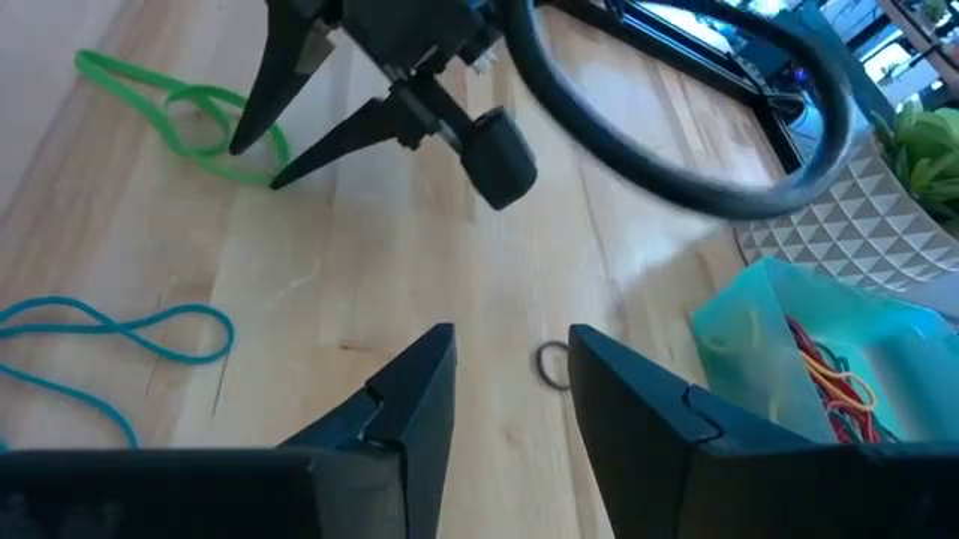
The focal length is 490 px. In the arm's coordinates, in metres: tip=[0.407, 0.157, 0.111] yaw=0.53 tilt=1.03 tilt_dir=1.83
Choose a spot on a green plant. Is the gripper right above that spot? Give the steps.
Green plant: at (920, 141)
Spot straight below the gripper: (380, 470)
Gap right in the image ≈ 0.345 m
Gap up in the image ≈ 0.233 m
Image right, in the arm's axes = (cos(yaw), sin(yaw)) = (cos(0.53), sin(0.53)) = (0.863, 0.506)
Image up, in the arm's axes = (-sin(yaw), cos(yaw)) = (-0.506, 0.863)
Move = gap right × image right + gap up × image up = 0.345 × (0.863, 0.506) + 0.233 × (-0.506, 0.863) = (0.180, 0.376) m
Target = tip + move = (0.407, 0.157) + (0.180, 0.376) = (0.587, 0.533) m
Length of the move = √(0.180² + 0.376²) = 0.417 m
Lined up (within 0.02 m)? 0.417 ≥ 0.02, so no
